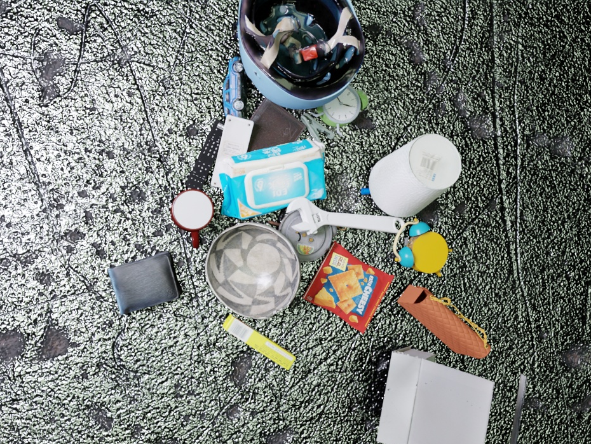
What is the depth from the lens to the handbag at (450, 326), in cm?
116.2
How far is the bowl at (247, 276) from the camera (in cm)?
107.4
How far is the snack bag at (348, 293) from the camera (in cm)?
114.8
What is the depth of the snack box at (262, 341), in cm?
110.2
